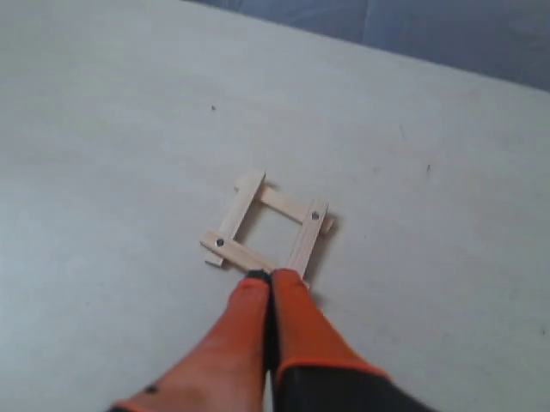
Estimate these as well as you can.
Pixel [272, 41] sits 604 millimeters from the camera.
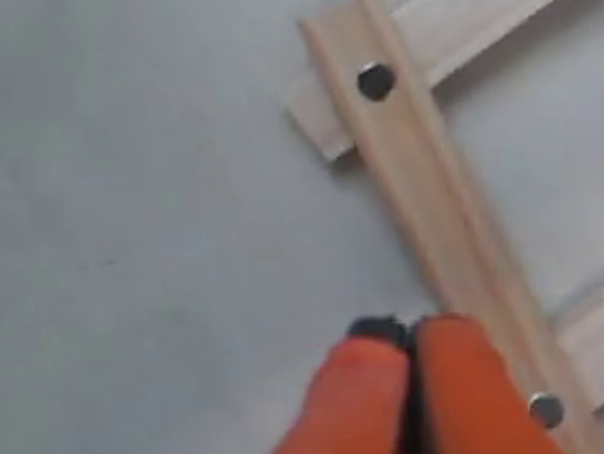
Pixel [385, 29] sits 211 millimeters from the camera.
